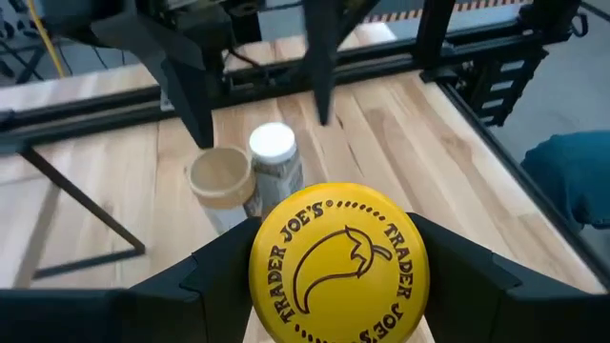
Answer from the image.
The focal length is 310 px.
How far is the yellow-lidded jar at (339, 264) from me, looking through this camera, in mm?
about 76 millimetres

In this image, which is closer: the tan-lidded jar at (221, 176) or pixel (375, 180)?
the tan-lidded jar at (221, 176)

How far does the camera sit from pixel (415, 194), in mm?
about 382 millimetres

pixel (378, 96) or pixel (386, 33) nearer to camera
pixel (378, 96)

Which is closer: pixel (398, 39), pixel (397, 311)?
pixel (397, 311)

